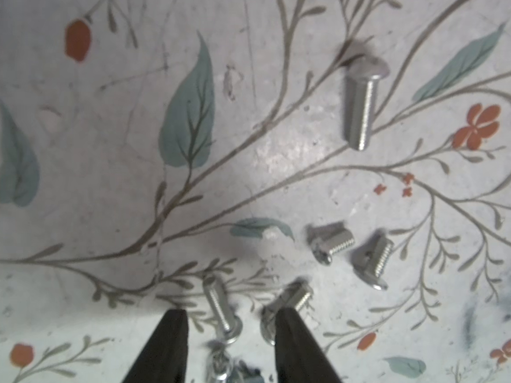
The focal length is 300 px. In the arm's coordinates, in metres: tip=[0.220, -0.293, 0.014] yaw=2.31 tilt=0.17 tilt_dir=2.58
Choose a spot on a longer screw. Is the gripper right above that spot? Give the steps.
Longer screw: pixel (361, 100)
Spot straight below the gripper: (233, 298)
Error right in the picture ≈ 0.037 m
Error up in the picture ≈ 0.064 m
Picture right, in the arm's axes = (cos(yaw), sin(yaw)) = (cos(2.31), sin(2.31)) = (-0.674, 0.739)
Picture up, in the arm's axes = (-sin(yaw), cos(yaw)) = (-0.739, -0.674)
Move = error right · picture right + error up · picture up = 0.037 · (-0.674, 0.739) + 0.064 · (-0.739, -0.674) = (-0.072, -0.016) m
Goal = tip + move = (0.220, -0.293) + (-0.072, -0.016) = (0.148, -0.309) m
Distance to move = √((-0.072)² + (-0.016)²) = 0.074 m
Lined up (within 0.02 m)? 0.074 ≥ 0.02, so no
